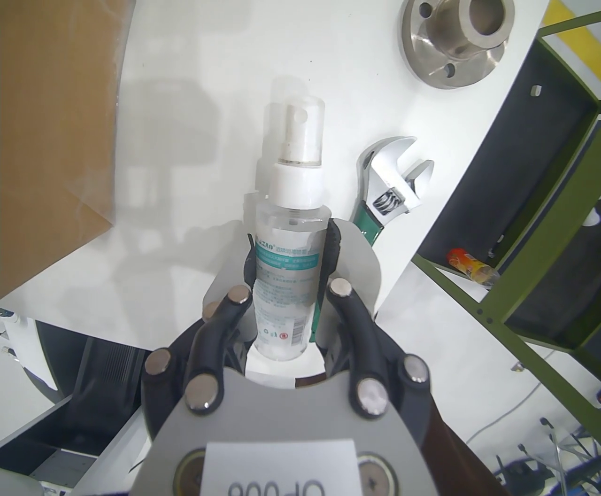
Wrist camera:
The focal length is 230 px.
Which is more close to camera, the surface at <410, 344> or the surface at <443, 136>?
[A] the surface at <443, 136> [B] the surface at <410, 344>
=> A
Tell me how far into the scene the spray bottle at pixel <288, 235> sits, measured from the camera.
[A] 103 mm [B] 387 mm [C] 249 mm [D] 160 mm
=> A
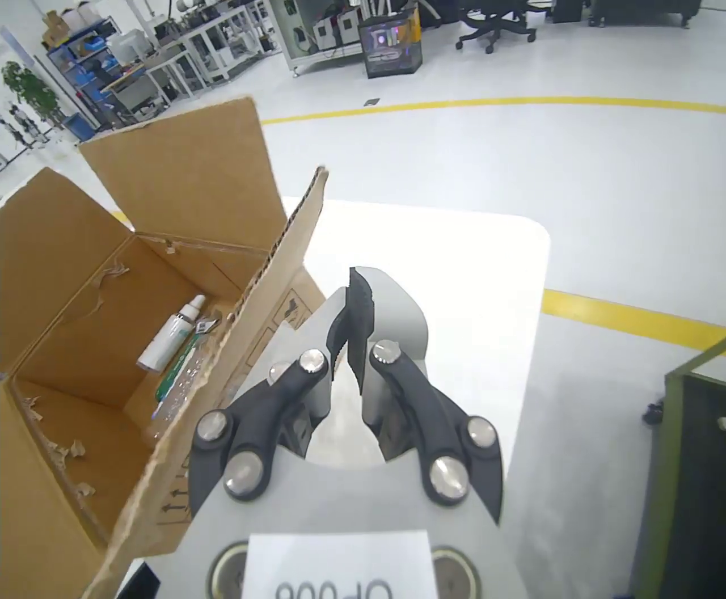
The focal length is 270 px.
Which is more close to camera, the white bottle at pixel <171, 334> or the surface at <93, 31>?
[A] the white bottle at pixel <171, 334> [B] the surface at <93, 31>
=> A
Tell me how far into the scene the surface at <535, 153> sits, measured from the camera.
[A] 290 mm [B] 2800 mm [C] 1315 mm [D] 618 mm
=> C
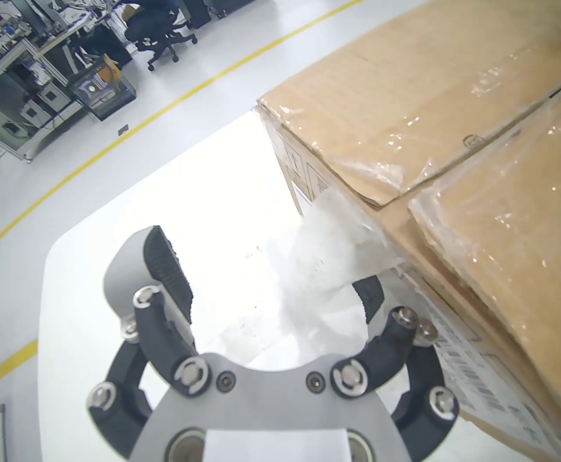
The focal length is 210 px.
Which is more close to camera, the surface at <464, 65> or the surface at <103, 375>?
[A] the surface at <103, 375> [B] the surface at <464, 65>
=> B
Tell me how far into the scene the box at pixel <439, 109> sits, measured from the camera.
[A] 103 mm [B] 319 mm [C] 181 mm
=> A
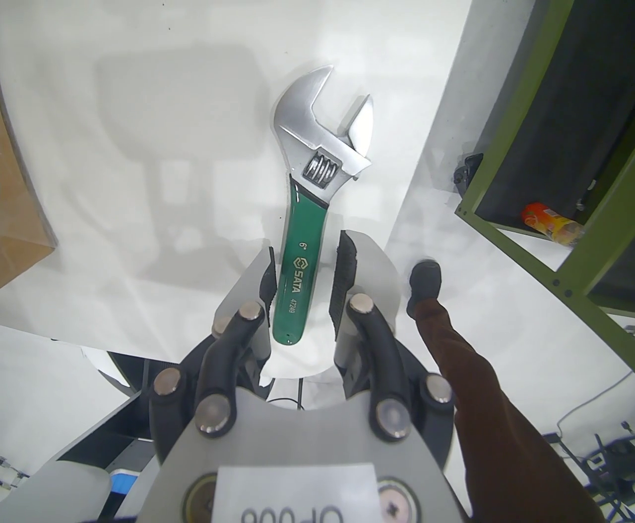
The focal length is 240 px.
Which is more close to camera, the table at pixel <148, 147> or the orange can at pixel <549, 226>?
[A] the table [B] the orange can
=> A
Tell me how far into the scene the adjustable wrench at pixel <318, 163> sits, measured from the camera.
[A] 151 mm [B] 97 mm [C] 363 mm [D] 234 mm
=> B
